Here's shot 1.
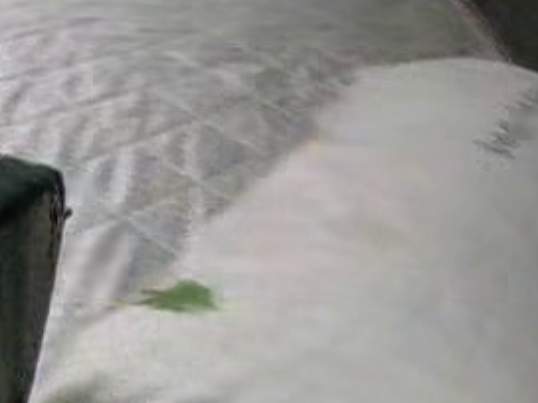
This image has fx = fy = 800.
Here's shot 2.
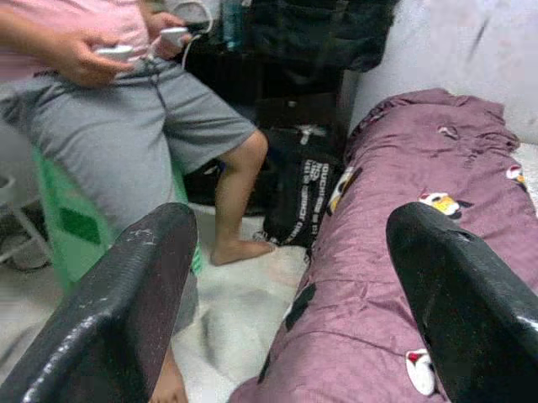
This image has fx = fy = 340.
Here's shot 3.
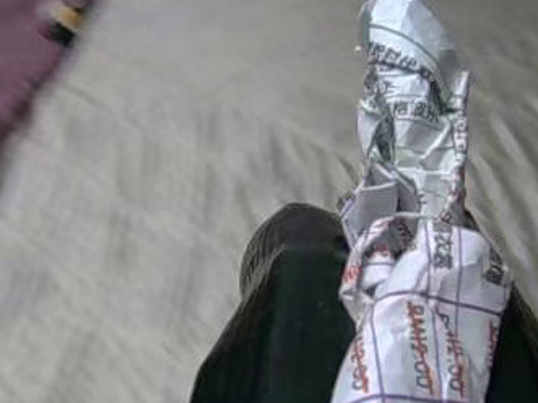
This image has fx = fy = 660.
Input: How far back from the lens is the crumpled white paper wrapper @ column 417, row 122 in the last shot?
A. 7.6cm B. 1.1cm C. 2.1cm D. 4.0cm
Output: A.
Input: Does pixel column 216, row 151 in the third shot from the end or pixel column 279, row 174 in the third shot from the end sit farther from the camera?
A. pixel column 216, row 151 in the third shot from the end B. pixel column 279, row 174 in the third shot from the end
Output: A.
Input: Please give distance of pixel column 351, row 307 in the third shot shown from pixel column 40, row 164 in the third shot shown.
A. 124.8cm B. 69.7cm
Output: B.
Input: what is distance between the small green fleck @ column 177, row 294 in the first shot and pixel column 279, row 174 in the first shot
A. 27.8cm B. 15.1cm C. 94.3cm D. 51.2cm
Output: B.
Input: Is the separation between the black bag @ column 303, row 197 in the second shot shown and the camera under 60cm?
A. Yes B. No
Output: B.
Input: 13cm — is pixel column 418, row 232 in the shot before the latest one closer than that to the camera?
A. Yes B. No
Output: A.
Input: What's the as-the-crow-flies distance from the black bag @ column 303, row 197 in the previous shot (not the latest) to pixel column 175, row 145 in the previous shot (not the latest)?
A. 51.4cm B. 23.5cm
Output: A.
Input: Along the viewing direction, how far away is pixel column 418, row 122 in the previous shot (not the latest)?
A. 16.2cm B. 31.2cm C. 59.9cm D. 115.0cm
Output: D.
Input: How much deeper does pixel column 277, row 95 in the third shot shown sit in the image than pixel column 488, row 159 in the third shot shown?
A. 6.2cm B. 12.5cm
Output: B.
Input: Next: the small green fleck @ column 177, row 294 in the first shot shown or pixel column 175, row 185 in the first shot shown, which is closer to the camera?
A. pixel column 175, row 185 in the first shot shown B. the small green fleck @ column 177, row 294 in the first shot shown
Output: B.
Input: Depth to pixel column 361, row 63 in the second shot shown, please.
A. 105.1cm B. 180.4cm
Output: A.
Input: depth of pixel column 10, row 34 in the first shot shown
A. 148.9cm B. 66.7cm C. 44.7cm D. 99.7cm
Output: D.
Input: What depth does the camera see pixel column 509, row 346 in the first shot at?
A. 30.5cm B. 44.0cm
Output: B.
